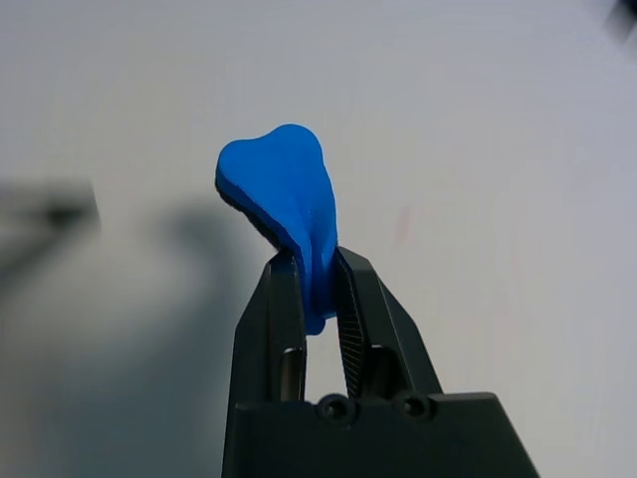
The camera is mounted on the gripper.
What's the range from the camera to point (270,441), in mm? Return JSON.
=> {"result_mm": 61}
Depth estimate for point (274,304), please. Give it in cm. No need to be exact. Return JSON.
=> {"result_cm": 10}
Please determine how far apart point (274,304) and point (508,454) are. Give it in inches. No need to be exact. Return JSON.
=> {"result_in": 2}
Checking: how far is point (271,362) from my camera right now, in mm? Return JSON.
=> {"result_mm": 81}
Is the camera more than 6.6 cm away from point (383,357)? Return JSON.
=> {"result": true}
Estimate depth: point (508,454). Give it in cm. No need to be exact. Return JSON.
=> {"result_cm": 6}
